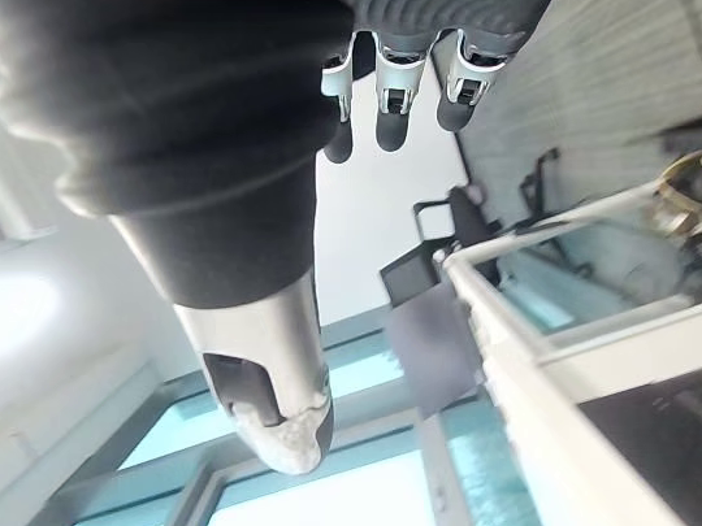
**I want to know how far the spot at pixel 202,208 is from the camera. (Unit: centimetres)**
6.1

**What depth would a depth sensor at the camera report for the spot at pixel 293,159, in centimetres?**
6.3

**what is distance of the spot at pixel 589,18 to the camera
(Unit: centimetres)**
114.1

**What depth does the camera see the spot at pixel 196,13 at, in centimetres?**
4.6

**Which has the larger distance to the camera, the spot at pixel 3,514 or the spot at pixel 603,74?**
spot at pixel 3,514

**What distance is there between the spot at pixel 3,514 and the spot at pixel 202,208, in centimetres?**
259.5

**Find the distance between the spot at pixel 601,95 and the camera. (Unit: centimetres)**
121.0

